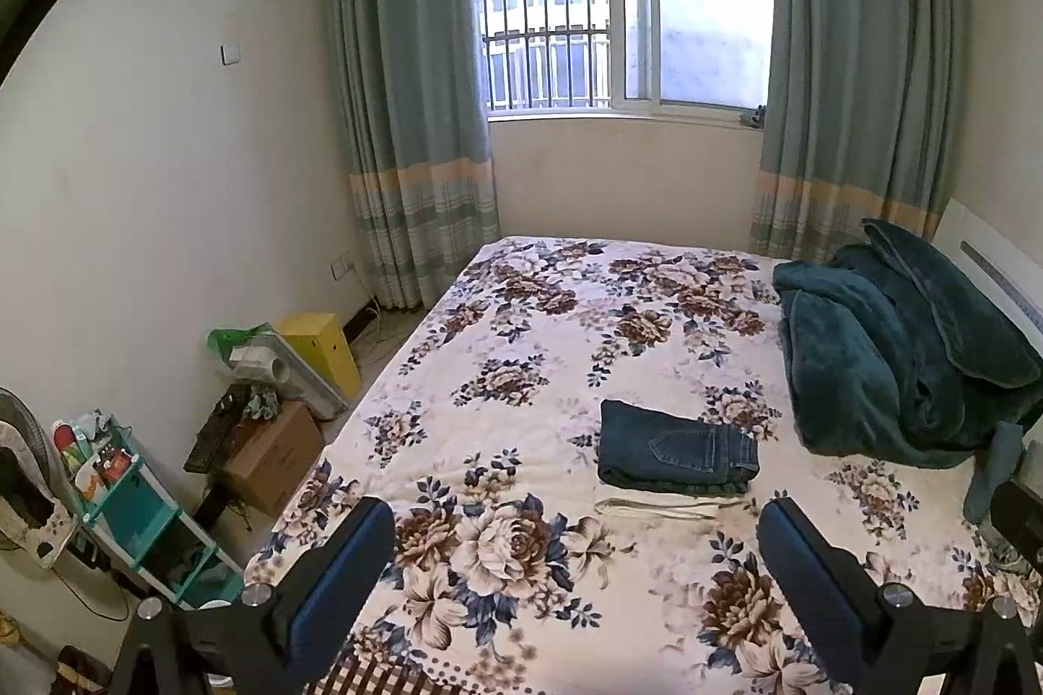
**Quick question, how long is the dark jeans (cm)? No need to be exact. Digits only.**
30

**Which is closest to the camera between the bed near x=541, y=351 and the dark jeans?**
dark jeans

